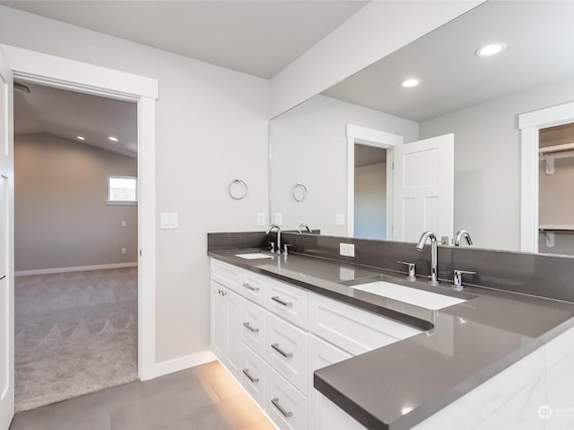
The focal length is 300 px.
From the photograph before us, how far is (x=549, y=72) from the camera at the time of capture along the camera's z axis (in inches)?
42.5

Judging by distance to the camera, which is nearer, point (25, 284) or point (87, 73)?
point (87, 73)

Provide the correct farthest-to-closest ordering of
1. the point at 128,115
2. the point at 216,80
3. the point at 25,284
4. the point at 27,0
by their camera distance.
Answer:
the point at 25,284
the point at 128,115
the point at 216,80
the point at 27,0

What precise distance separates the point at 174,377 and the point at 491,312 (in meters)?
2.12

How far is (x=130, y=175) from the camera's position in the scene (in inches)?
265

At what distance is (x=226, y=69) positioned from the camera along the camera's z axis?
249cm

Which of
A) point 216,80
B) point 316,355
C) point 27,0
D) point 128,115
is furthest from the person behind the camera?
point 128,115

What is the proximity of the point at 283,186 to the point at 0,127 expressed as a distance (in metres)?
1.80

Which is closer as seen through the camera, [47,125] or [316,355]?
[316,355]

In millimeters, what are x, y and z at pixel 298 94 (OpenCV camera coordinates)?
(89, -951, 2343)

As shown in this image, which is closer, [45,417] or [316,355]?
[316,355]

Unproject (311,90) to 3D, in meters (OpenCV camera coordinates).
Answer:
(0.18, -0.92, 2.20)

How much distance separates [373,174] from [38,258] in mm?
6638

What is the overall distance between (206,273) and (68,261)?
5.19 m

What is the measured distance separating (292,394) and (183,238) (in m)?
1.40

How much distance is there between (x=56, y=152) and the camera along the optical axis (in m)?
5.91

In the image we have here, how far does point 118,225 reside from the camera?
6.55 meters

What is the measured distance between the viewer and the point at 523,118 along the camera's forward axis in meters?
1.17

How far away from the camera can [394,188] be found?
5.67ft

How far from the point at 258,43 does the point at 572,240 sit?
6.82 ft

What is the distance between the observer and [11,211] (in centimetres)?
169

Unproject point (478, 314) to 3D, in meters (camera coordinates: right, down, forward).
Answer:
(0.58, 0.30, 0.90)

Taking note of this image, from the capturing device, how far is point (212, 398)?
1.93 meters
